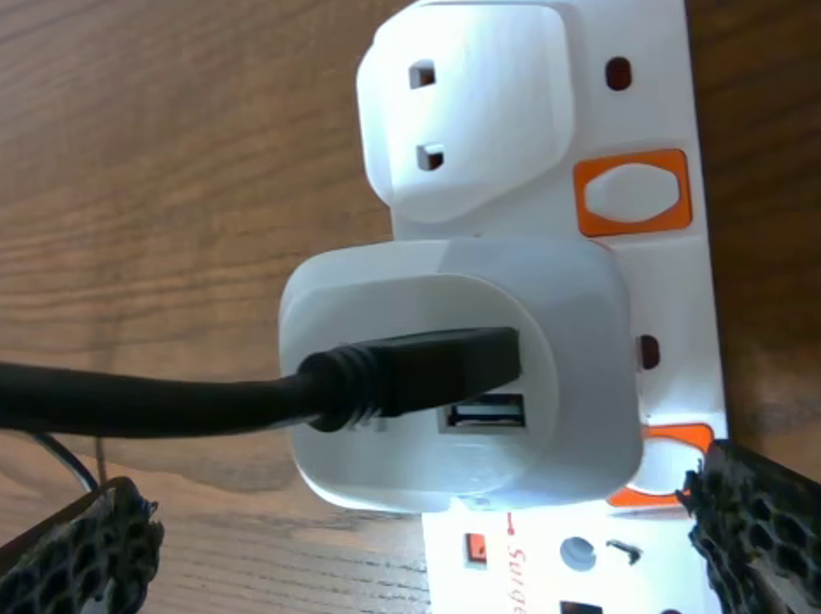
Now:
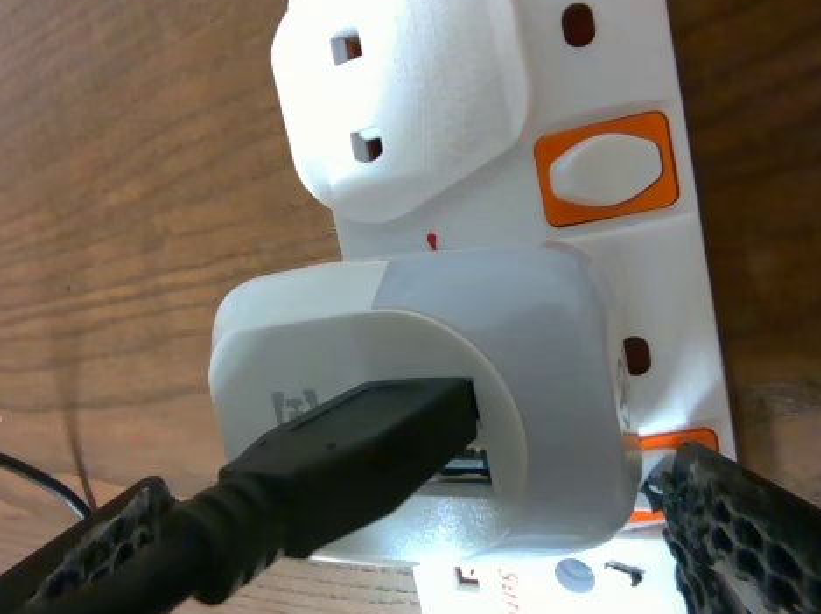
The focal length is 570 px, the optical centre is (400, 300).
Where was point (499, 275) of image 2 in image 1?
[544, 256]
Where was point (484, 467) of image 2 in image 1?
[517, 412]
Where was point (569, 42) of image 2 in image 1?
[610, 86]
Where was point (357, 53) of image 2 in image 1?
[430, 81]
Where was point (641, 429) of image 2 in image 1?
[647, 419]
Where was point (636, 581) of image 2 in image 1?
[633, 560]
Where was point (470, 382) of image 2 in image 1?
[516, 331]
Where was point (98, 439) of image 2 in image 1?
hidden
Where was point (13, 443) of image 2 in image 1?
hidden
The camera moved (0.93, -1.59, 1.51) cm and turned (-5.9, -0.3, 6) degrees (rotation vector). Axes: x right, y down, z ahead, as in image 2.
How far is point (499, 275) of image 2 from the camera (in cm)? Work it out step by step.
Same point in image 1: (544, 256)
Lens distortion: small
Corrected for the turn = (544, 256) rotated by (5.9, 0.3, -6) degrees = (541, 181)
Disparity in y = 181 - 275 = -94 px
Pixels from centre = 181 - 300 = -119 px
Depth = (focal length × move down - pixels from centre × move ahead) / disparity = (570 × (-1.59) - (-119) × 1.51) / (-94) = (-906.3 - (-179.69)) / (-94) = -726.61 / (-94) = 7.7 cm
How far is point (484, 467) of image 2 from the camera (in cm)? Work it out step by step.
Same point in image 1: (517, 412)
Lens distortion: small
Corrected for the turn = (517, 412) rotated by (5.9, 0.3, -6) degrees = (526, 339)
Disparity in y = 339 - 467 = -128 px
Pixels from centre = 339 - 300 = 39 px
Depth = (focal length × move down - pixels from centre × move ahead) / disparity = (570 × (-1.59) - 39 × 1.51) / (-128) = (-906.3 - 58.89) / (-128) = -965.19 / (-128) = 7.5 cm
